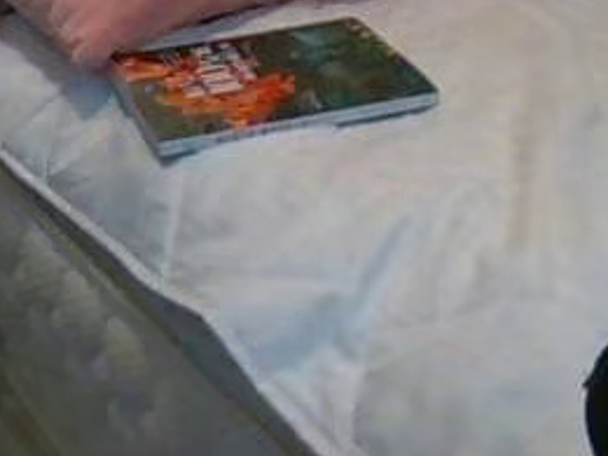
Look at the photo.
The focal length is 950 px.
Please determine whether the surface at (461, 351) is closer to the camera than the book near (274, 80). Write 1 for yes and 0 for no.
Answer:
1
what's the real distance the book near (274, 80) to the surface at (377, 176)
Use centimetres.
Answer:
About 14.2 cm
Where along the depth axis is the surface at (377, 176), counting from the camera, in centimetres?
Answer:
About 57.0 cm
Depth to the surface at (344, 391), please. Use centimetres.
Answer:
About 44.2 cm
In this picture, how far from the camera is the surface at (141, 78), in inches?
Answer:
About 26.9 in
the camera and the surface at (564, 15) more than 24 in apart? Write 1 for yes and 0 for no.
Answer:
1
